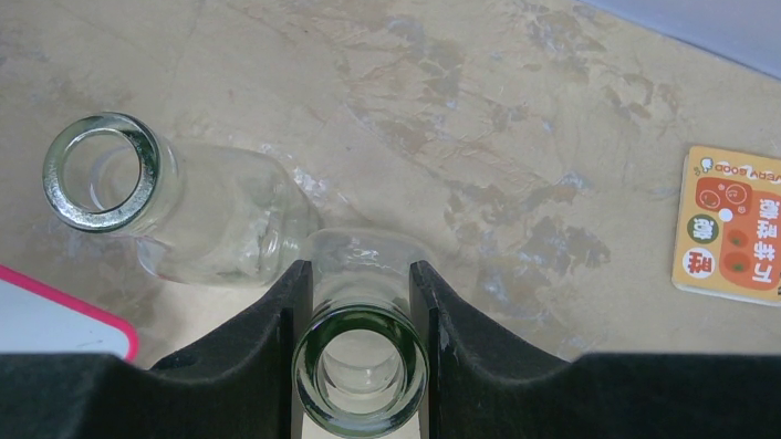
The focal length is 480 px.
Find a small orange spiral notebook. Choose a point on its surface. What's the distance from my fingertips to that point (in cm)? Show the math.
Where the fingertips would meet: at (362, 270), depth ≈ 15.0 cm
Small orange spiral notebook: at (735, 226), depth ≈ 34.8 cm
Ahead = object depth − fingertip depth = 34.8 − 15.0 = 19.8 cm
Right of the fingertips ≈ 27.1 cm
Down from the fingertips ≈ -1.2 cm
Distance = √(ahead² + right² + down²) = √(19.8² + 27.1² + (-1.2)²) = 33.6 cm
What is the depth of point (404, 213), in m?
0.368
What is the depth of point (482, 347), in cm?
8.1
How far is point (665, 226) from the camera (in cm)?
35.9
